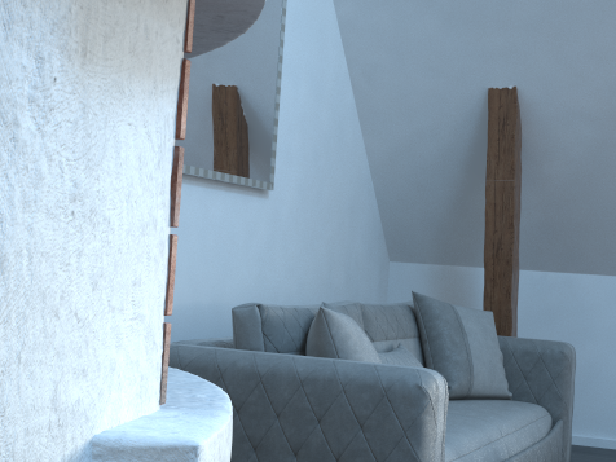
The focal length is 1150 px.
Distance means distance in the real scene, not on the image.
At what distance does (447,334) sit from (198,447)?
3.66m

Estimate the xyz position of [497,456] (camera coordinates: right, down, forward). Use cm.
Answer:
(72, 85, 432)

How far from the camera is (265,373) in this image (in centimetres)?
357

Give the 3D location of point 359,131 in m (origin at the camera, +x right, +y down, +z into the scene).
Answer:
(0.28, -0.54, 6.25)

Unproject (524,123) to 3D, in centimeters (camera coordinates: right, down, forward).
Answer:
(112, -56, 587)

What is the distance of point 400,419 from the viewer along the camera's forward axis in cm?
338

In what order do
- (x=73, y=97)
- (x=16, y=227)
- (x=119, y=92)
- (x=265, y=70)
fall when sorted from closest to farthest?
(x=16, y=227)
(x=73, y=97)
(x=119, y=92)
(x=265, y=70)

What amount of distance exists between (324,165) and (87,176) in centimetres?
429

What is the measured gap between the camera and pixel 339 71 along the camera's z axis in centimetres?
596

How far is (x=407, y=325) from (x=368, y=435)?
1764 millimetres

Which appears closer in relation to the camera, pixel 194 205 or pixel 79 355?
pixel 79 355

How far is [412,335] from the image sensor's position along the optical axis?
5164 mm

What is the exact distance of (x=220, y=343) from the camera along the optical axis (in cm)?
409

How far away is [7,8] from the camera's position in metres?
1.38

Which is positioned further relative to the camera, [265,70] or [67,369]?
[265,70]

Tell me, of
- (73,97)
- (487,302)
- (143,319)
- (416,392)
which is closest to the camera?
(73,97)

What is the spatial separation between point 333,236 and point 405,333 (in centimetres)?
104

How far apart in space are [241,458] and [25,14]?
7.76ft

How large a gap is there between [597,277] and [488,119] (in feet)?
3.88

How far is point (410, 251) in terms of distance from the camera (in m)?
6.70

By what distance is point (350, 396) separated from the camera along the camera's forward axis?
136 inches

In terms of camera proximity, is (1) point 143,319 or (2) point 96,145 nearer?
(2) point 96,145

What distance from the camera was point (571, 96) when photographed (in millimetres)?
5669
